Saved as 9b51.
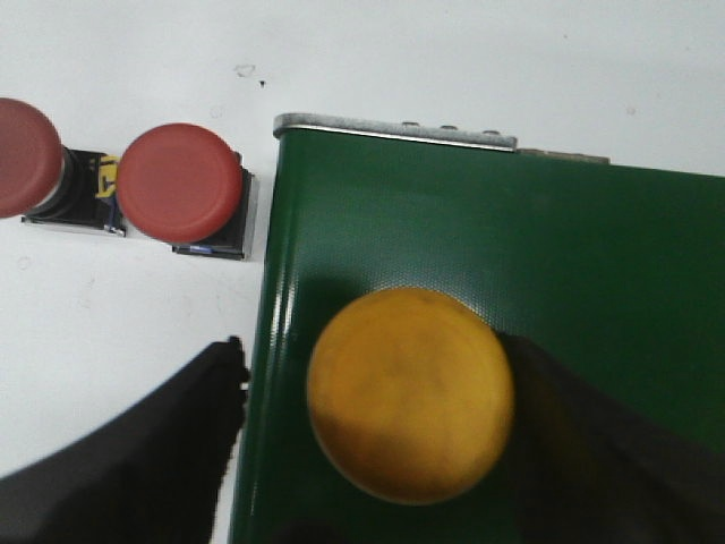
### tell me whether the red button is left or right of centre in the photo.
Left.

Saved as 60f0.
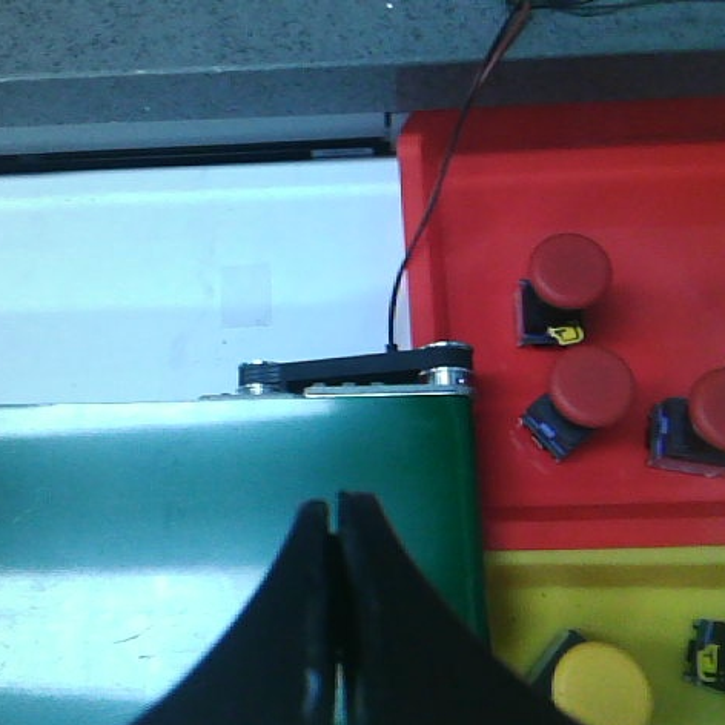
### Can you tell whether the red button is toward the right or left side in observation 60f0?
Right.

